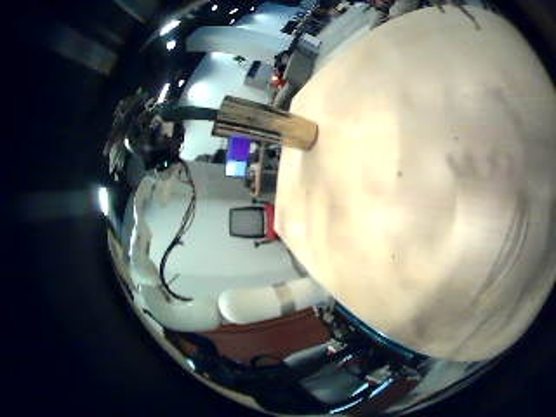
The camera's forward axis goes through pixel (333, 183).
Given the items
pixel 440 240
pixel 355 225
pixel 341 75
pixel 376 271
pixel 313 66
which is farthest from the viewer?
pixel 313 66

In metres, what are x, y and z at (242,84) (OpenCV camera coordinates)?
(-2.874, -3.123, 2.869)

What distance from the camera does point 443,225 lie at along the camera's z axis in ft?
0.415

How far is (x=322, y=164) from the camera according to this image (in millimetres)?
347

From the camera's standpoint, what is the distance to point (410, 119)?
171 millimetres

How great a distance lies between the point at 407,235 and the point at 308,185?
0.992ft

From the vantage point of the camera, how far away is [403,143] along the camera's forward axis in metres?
0.180

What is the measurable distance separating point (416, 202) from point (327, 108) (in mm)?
348

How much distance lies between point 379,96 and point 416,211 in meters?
0.220

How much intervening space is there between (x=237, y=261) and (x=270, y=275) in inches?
22.05

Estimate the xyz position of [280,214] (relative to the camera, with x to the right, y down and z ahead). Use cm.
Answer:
(-25.1, 14.6, 57.9)

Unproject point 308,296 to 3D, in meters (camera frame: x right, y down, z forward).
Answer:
(-0.075, 0.331, 0.303)

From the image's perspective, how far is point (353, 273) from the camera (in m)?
0.225

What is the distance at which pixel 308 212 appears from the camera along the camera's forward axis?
37.9cm

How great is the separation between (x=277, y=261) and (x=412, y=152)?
97.32 inches

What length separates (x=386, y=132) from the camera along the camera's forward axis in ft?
0.673

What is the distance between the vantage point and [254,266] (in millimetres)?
1615

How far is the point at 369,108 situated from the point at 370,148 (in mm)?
90

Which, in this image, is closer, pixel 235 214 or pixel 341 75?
pixel 341 75

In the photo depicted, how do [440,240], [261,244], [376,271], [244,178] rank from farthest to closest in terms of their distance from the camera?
[244,178]
[261,244]
[376,271]
[440,240]

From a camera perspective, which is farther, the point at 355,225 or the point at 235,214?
the point at 235,214

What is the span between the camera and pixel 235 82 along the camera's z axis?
270.8 cm

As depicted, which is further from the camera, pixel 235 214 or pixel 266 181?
pixel 266 181
